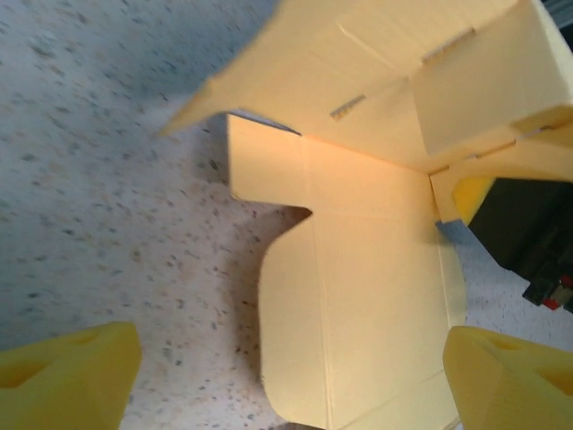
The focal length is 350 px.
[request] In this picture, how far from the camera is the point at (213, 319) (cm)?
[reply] Roughly 14.2 centimeters.
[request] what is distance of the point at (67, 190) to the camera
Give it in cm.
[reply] That's 11.7 centimeters.
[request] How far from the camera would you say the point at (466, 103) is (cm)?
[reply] Roughly 12.4 centimeters from the viewpoint.
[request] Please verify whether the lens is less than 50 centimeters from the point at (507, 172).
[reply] yes
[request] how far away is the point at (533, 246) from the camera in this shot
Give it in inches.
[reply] It's roughly 7.9 inches from the lens.
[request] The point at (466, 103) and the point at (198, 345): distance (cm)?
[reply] That's roughly 13.5 centimeters.
